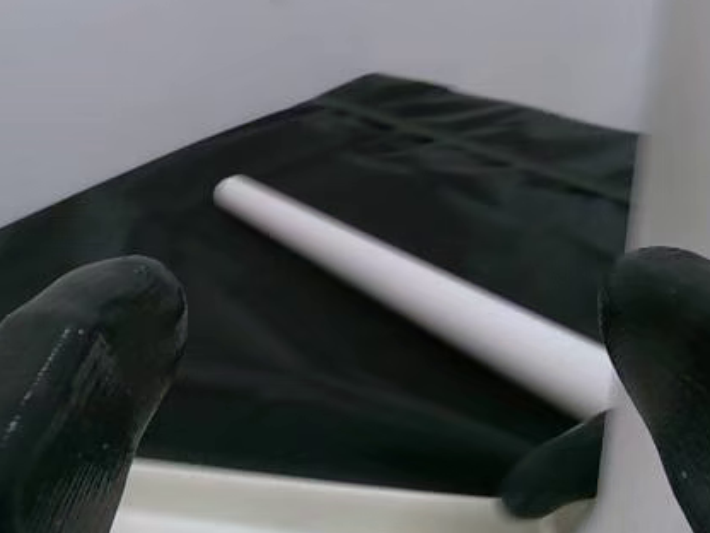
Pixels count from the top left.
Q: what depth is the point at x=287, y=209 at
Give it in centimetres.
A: 47.4
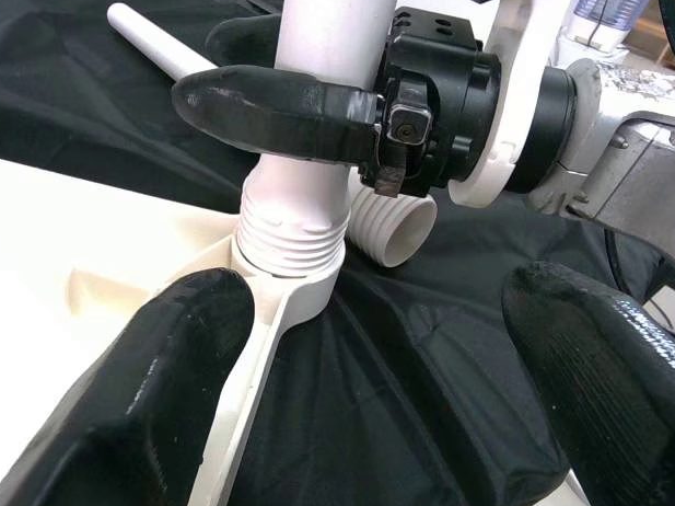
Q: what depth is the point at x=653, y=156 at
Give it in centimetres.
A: 14.0
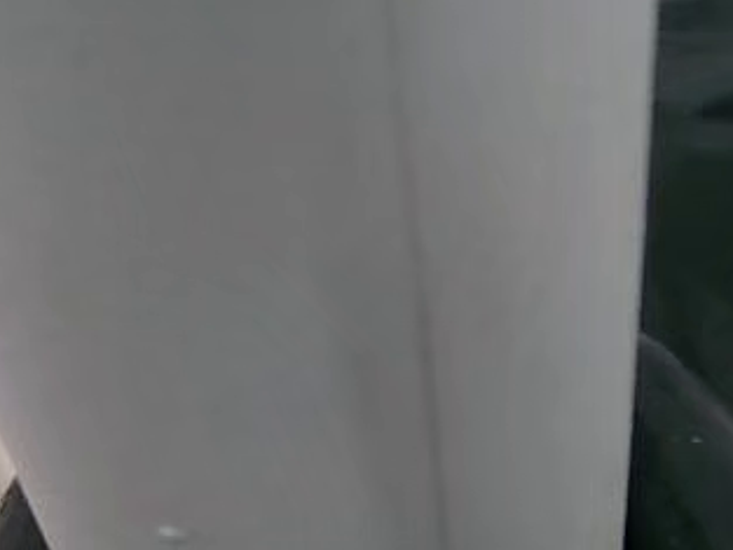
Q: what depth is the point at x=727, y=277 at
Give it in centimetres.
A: 29.7
